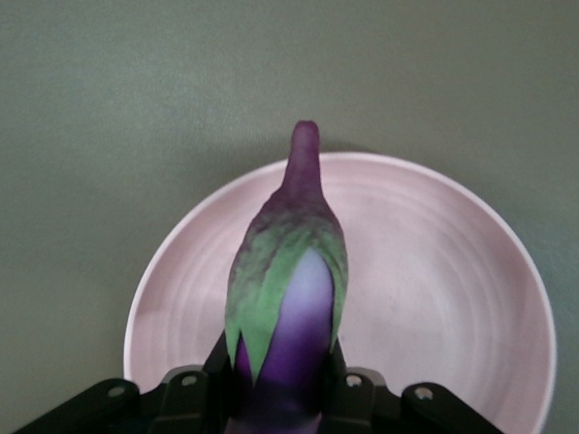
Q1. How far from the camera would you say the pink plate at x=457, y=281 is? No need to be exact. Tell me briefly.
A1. The pink plate at x=457, y=281 appears at a camera distance of 19 centimeters.

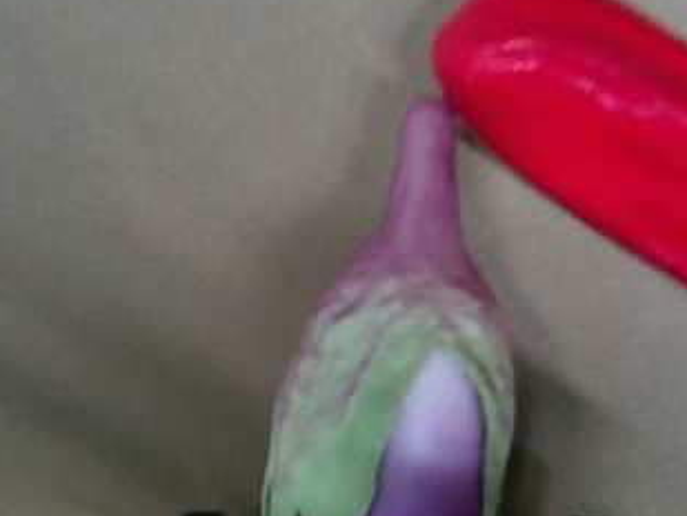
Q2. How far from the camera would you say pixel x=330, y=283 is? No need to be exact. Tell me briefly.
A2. Pixel x=330, y=283 appears at a camera distance of 15 centimeters.

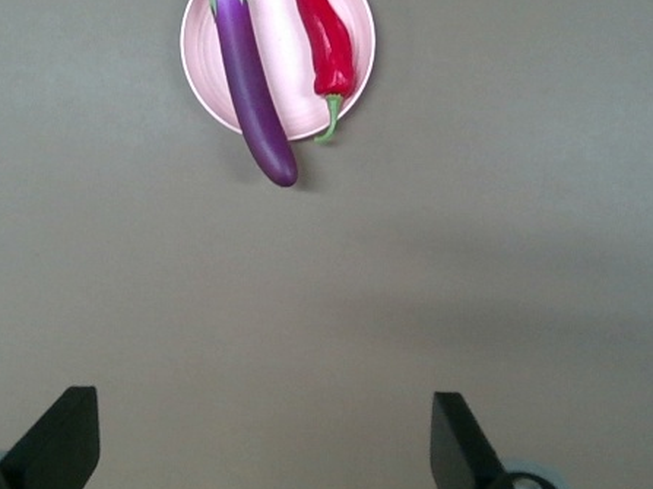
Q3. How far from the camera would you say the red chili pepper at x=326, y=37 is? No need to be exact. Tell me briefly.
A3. The red chili pepper at x=326, y=37 appears at a camera distance of 55 centimeters.

